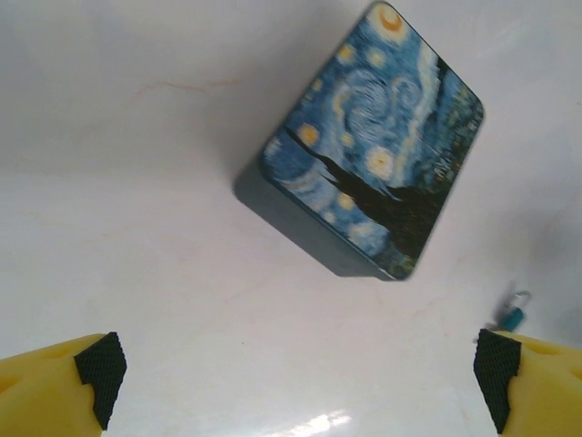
the padlock at (513, 313) depth value: 359 millimeters
finger-to-box at (374, 188) gap: 161 millimeters
sideways offset of the padlock at (513, 313) from fingertips: 220 millimeters right
